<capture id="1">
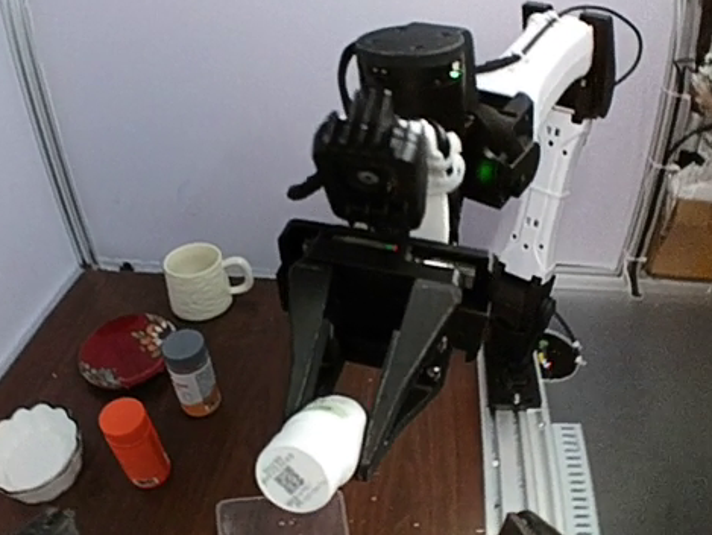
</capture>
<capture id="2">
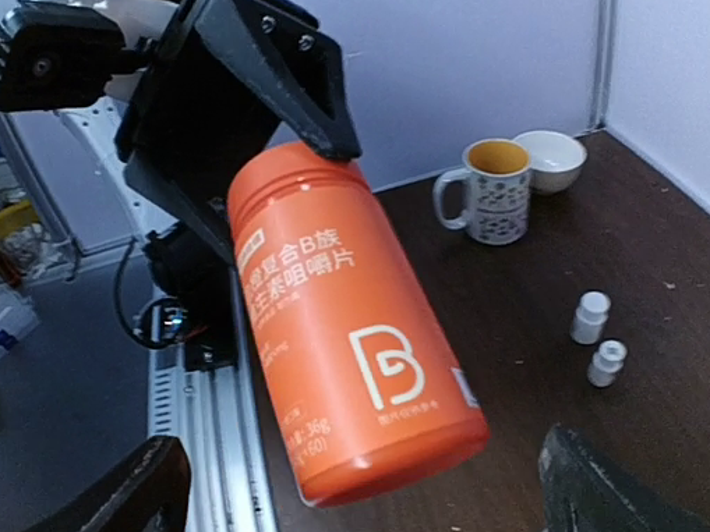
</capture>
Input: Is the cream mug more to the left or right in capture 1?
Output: Left.
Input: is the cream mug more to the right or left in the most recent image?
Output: Right.
